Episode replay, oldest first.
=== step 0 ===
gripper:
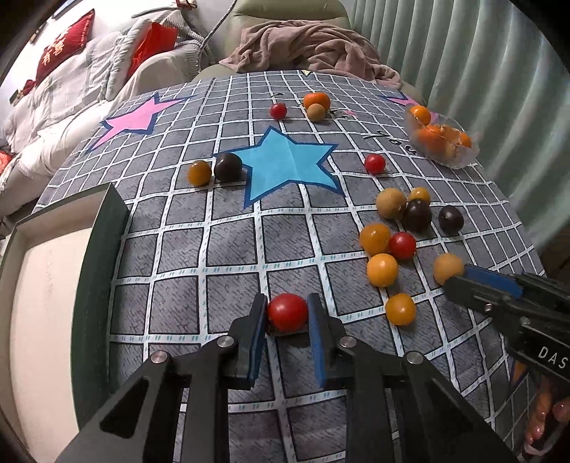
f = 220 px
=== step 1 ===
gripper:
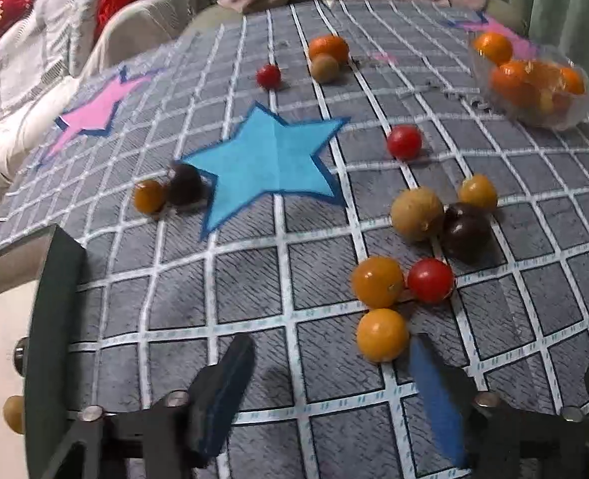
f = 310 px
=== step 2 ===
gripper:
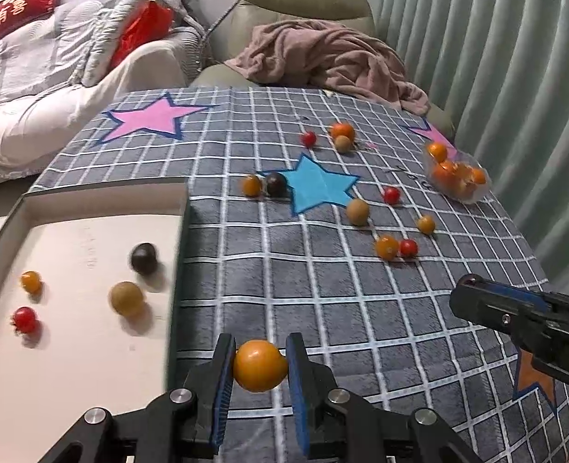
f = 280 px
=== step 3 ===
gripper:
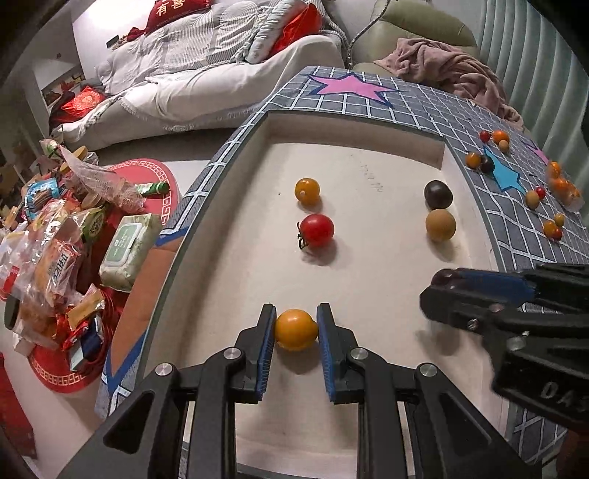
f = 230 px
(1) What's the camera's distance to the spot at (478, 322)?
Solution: Around 7.0 cm
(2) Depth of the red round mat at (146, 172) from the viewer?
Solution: Around 54.8 cm
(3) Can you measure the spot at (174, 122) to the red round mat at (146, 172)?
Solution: Around 72.1 cm
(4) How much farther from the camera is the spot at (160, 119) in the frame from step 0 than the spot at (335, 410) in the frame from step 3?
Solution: 17.1 cm
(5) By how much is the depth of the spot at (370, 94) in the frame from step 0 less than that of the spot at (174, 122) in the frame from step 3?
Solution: 62.1 cm
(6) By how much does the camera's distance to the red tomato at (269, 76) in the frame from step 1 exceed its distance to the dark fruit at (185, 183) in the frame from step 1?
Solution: Around 6.4 cm
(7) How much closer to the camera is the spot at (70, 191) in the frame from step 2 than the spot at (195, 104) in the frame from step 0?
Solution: 5.8 cm
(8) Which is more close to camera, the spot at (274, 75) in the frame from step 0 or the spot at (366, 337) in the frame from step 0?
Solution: The spot at (366, 337) in the frame from step 0
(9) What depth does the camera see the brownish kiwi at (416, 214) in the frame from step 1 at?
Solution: Around 13.6 cm
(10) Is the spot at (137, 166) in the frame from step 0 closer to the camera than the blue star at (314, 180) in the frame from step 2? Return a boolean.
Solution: True
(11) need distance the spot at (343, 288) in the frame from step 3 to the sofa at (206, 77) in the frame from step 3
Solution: Around 121.7 cm
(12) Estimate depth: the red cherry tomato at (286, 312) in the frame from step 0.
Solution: Around 10.8 cm
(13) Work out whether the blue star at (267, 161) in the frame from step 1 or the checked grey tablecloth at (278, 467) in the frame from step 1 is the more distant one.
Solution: The blue star
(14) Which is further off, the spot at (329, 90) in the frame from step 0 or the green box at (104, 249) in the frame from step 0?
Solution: The spot at (329, 90) in the frame from step 0
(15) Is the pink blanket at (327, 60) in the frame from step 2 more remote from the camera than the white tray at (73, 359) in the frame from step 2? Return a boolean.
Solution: True
